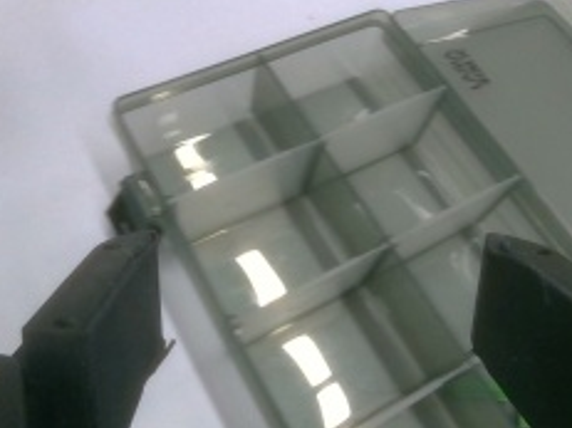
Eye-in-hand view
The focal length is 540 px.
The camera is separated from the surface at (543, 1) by 31 centimeters.
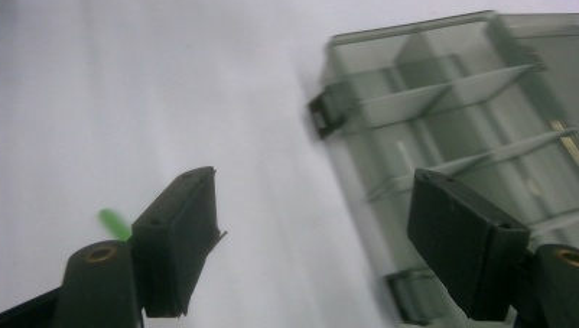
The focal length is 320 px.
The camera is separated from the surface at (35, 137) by 19 centimeters.
